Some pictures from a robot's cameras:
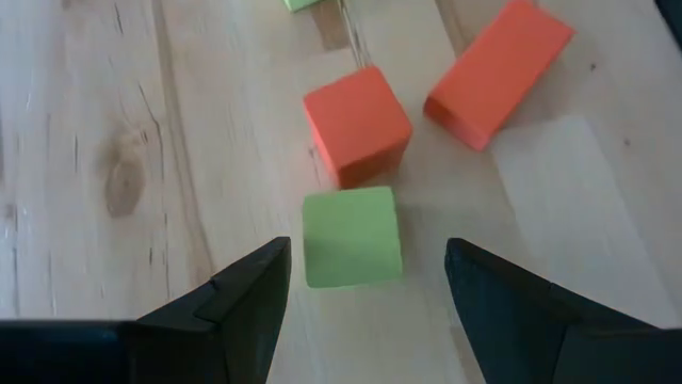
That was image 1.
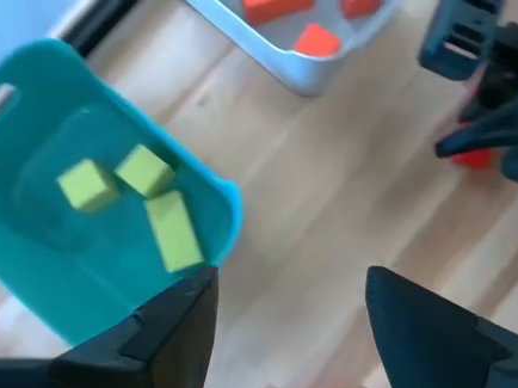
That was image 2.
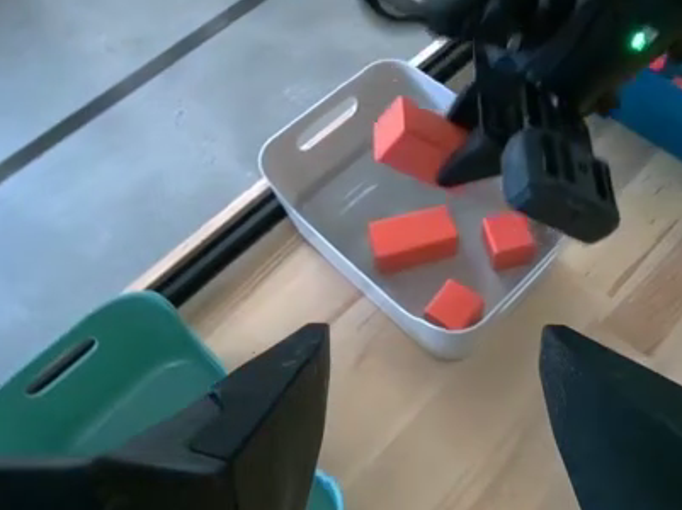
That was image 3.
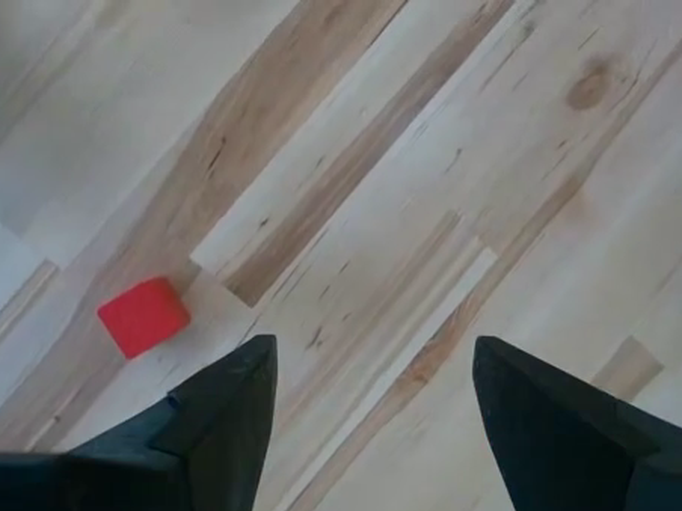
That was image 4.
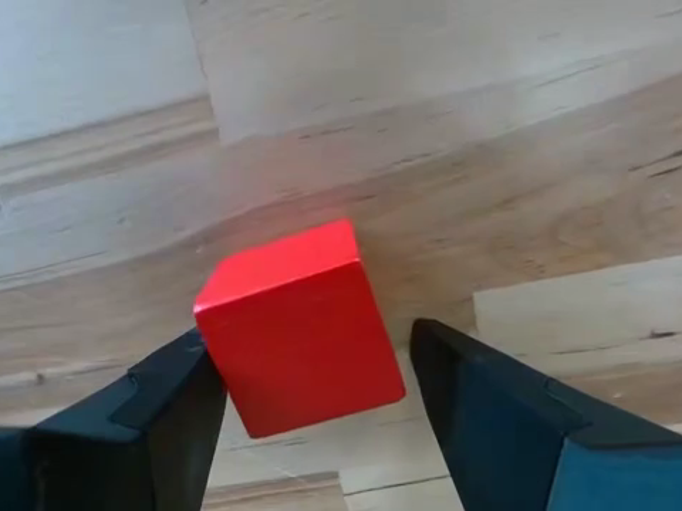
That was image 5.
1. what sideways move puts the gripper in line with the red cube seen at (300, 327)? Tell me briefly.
0.8 cm left.
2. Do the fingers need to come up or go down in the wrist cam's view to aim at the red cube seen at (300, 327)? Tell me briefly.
Looks like up.
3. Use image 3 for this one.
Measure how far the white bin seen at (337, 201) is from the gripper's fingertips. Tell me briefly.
The gap is 34.3 cm.
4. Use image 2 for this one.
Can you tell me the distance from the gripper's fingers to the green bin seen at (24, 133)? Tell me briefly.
29.9 cm, roughly.
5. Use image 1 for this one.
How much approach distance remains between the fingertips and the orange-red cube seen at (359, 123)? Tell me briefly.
Around 2.0 cm forward.
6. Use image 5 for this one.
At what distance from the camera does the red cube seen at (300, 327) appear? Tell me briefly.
The camera is 8.1 cm from the red cube seen at (300, 327).
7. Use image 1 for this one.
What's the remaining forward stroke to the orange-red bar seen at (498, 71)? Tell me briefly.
Estimated 4.4 cm.
